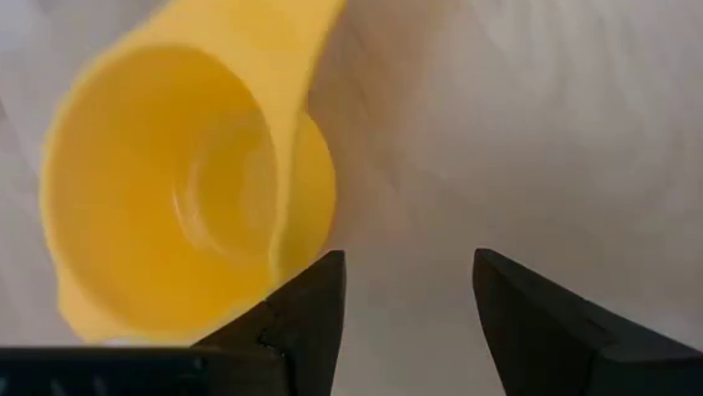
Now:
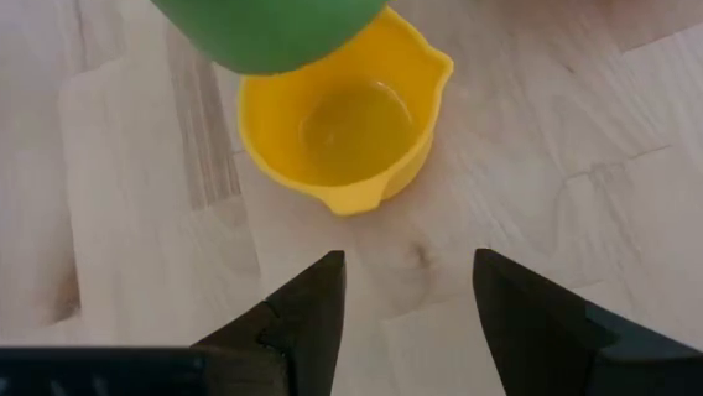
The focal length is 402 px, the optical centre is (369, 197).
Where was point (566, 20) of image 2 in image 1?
out of view
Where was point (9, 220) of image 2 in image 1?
out of view
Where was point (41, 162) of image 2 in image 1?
out of view
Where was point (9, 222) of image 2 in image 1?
out of view
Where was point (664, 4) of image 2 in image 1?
out of view
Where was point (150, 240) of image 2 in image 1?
out of view
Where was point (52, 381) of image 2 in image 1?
on the gripper
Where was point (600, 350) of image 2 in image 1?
on the gripper
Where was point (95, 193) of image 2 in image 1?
out of view
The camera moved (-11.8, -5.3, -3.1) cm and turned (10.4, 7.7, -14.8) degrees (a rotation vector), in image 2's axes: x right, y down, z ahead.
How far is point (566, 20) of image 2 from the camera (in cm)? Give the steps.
Match in image 1: out of view, so can't triangulate
Depth ≈ 18.4 cm
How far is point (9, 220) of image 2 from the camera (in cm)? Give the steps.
Match in image 1: out of view, so can't triangulate
Depth ≈ 21.3 cm
